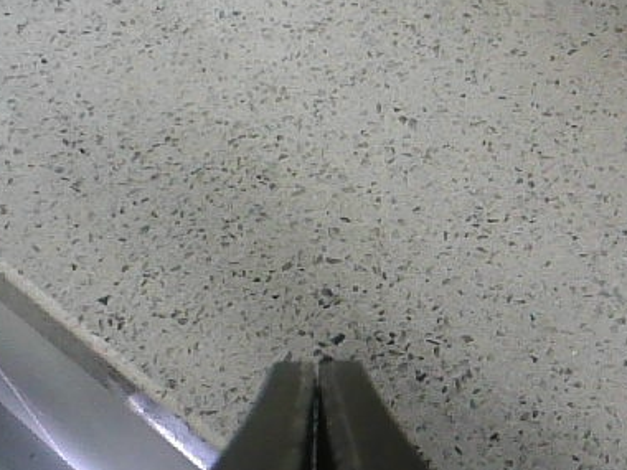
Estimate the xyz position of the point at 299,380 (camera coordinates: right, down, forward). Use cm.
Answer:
(-0.2, 1.9, 10.6)

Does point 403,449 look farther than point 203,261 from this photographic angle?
No

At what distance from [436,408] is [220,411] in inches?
2.22

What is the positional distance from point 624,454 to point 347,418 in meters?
0.14

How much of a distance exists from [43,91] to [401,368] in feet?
0.47

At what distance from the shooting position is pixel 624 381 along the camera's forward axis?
0.22m

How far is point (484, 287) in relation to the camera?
0.764 ft

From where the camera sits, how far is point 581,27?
28.9 cm

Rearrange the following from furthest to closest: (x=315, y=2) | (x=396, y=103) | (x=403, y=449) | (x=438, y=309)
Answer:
(x=315, y=2) > (x=396, y=103) > (x=438, y=309) > (x=403, y=449)

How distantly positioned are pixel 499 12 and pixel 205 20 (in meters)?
0.10

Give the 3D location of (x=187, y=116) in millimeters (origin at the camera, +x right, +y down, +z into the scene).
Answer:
(-40, -38, 259)

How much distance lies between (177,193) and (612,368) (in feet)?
0.44

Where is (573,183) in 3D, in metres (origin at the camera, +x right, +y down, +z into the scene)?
(0.081, -0.016, 0.254)

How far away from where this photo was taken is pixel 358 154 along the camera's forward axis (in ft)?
0.84

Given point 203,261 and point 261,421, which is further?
point 203,261

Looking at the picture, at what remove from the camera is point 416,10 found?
0.29 meters

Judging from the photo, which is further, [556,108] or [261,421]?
[556,108]

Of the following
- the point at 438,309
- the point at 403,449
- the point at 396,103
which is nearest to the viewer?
the point at 403,449

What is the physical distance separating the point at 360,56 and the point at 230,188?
0.07 meters

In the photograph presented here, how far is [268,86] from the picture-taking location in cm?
26.7

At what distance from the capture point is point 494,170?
0.835ft

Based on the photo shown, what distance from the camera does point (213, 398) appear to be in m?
0.21

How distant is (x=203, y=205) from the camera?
9.53 inches
